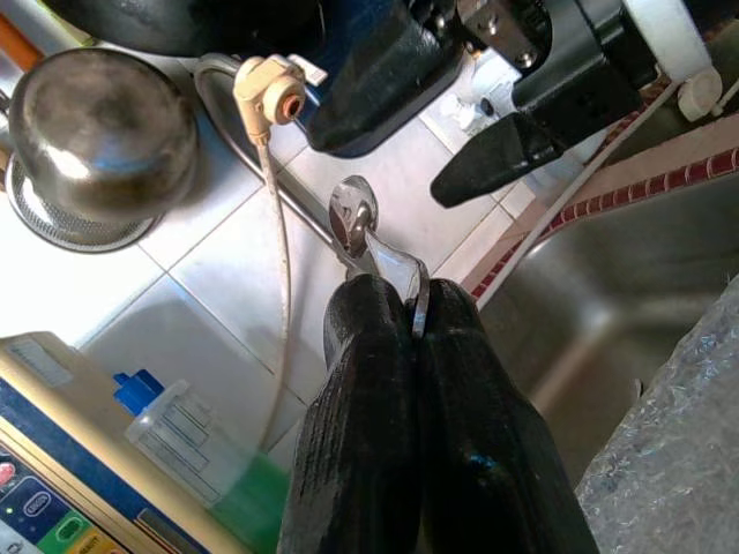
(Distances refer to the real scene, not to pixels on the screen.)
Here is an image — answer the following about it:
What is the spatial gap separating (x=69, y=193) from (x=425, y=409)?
1.582ft

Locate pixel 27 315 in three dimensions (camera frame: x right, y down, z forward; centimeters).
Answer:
(-37.9, 4.1, 50.6)

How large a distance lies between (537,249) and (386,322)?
50.5cm

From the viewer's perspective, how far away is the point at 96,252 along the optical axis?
521 millimetres

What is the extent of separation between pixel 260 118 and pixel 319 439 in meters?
0.399

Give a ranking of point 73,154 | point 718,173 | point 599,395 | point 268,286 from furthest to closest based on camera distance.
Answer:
point 268,286
point 599,395
point 73,154
point 718,173

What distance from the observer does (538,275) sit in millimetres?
546

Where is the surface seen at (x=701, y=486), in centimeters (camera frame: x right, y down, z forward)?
(11.0, 6.9, 15.4)

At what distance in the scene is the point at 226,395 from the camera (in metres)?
0.543

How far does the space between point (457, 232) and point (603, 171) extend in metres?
0.193

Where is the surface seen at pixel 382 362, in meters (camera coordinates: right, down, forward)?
(0.001, 0.012, 0.067)

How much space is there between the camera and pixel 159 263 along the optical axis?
0.545m

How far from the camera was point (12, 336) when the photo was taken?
36.8 centimetres

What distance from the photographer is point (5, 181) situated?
48.8cm

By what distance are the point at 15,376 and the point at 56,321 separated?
195mm

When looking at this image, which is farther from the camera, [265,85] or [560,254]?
[560,254]

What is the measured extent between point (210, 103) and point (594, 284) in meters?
0.483

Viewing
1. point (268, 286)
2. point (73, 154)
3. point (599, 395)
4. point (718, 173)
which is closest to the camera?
point (718, 173)

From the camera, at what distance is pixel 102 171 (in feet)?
1.413

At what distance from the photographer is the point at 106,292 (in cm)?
52.8

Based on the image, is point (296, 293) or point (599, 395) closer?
point (599, 395)

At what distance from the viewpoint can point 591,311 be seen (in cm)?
54.7
